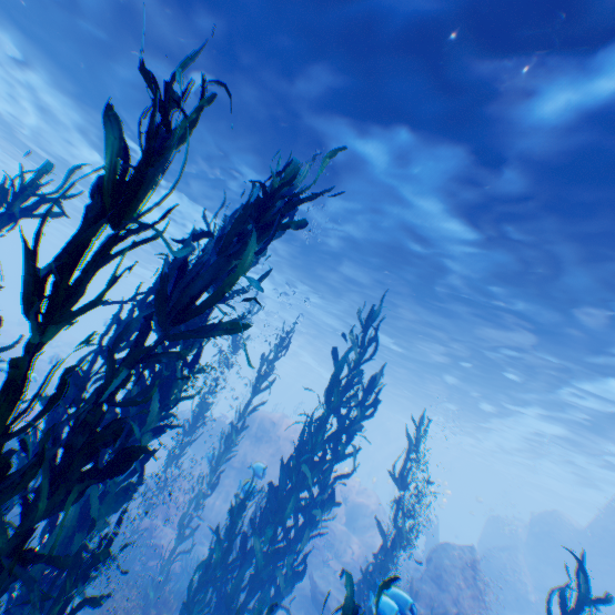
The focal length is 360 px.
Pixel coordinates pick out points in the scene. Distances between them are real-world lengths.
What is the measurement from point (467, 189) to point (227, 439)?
350 inches

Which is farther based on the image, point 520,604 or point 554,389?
point 520,604

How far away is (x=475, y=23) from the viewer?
5.69 metres

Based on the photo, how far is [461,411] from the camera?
3217cm

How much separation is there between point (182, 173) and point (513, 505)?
39295 mm

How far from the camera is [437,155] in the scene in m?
8.33

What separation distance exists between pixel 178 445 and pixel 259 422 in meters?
9.63

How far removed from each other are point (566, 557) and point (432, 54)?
31.8m

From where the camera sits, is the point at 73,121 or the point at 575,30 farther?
the point at 73,121

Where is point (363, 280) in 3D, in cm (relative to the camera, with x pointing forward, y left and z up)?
(1649, -258, 127)

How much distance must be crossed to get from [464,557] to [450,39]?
15.9 metres

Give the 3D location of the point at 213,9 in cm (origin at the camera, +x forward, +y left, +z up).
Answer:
(748, 201, 639)

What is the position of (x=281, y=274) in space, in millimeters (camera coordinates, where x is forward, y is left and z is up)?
(21130, 1569, 1965)

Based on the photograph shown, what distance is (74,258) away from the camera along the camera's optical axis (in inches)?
87.0

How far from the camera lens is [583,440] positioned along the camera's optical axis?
2313cm

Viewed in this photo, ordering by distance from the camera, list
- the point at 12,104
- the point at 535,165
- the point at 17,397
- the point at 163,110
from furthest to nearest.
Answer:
the point at 12,104 → the point at 535,165 → the point at 163,110 → the point at 17,397

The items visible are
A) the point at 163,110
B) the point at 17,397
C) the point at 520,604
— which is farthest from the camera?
the point at 520,604

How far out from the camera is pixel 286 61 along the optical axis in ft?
25.7

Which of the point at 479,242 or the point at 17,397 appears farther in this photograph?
the point at 479,242

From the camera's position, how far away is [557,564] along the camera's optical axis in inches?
976

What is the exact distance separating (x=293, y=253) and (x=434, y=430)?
145 ft

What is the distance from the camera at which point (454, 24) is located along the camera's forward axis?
5828mm

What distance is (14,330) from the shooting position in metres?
35.8
